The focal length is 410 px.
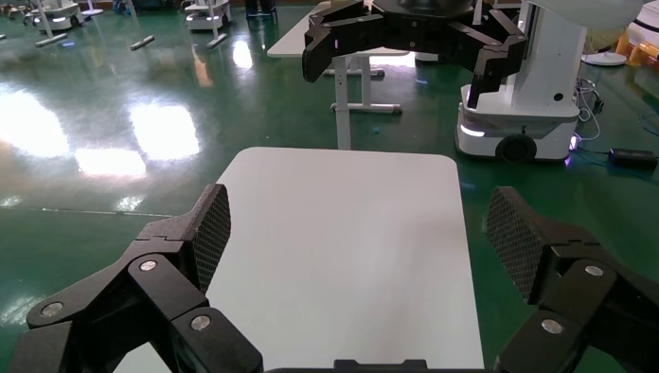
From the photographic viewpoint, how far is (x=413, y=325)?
1.930ft

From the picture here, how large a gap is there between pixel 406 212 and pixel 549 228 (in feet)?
2.147

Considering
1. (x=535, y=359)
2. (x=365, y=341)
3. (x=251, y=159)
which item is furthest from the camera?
(x=251, y=159)

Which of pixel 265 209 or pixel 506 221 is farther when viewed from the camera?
pixel 265 209

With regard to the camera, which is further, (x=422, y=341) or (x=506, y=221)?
(x=422, y=341)

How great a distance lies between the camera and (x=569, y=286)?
0.098 m

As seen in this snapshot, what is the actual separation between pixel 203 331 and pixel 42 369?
2.9 cm

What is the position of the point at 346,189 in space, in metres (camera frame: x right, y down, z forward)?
(0.034, 0.006, 0.829)

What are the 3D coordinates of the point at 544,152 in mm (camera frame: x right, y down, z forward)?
(771, -120, 1453)

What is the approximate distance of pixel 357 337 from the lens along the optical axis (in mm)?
572

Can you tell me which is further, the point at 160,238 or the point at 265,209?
the point at 265,209

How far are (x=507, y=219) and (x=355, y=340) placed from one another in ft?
1.543

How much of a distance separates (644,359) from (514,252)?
0.046 metres

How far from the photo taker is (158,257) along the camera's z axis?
11.2 cm

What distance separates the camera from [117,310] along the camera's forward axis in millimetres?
101

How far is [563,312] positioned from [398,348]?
1.673ft

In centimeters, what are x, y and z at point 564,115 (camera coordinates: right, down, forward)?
(72.6, -22.1, 124.8)

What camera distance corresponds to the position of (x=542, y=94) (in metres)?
1.247

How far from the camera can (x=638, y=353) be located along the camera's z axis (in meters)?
0.099

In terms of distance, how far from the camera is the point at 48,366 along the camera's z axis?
79 mm

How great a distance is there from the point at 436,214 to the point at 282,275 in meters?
0.312

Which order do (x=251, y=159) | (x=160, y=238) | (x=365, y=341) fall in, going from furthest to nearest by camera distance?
(x=251, y=159) > (x=365, y=341) > (x=160, y=238)

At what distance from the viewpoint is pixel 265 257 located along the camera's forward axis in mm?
685
